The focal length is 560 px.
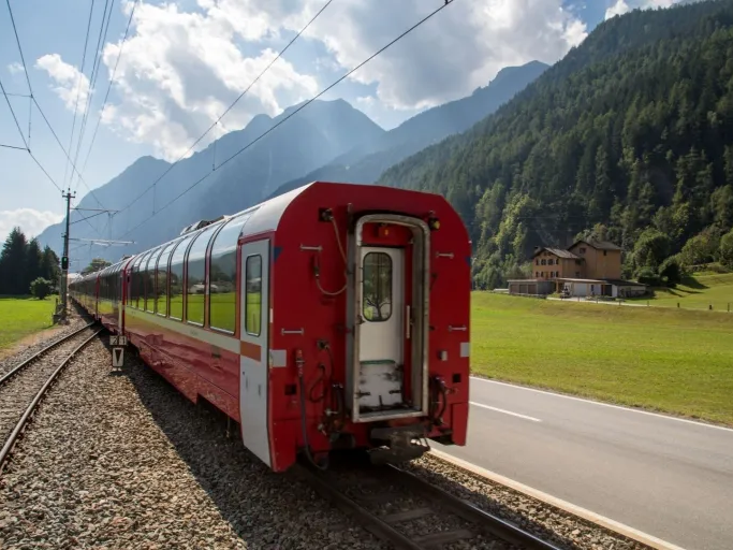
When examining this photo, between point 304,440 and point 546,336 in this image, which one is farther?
point 546,336

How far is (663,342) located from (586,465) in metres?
23.9

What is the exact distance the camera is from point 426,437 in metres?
6.44

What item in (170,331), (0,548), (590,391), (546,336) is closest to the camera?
(0,548)

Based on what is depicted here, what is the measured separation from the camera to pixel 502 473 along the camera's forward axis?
289 inches

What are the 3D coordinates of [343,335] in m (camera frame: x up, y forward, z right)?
(-0.67, 6.16, -0.25)

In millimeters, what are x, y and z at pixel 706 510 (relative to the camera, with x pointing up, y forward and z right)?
(-2600, 6206, 3753)

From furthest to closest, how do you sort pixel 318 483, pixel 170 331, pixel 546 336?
pixel 546 336 → pixel 170 331 → pixel 318 483

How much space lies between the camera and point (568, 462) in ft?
25.9

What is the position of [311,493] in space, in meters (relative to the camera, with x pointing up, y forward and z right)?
(-2.47, 6.35, -0.62)

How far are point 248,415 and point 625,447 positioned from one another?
19.6ft

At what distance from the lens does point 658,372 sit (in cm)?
1737

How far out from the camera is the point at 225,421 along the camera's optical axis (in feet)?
30.3

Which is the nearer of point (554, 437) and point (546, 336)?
point (554, 437)

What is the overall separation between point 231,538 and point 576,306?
56.0 meters

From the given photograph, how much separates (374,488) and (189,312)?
4444 millimetres

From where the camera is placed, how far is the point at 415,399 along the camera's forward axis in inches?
252

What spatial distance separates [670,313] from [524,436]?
43.7 m

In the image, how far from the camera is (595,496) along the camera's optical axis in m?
6.55

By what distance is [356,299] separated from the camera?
604 cm

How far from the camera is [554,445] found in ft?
28.7

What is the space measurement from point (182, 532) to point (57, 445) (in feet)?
13.4

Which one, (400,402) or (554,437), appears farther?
(554,437)
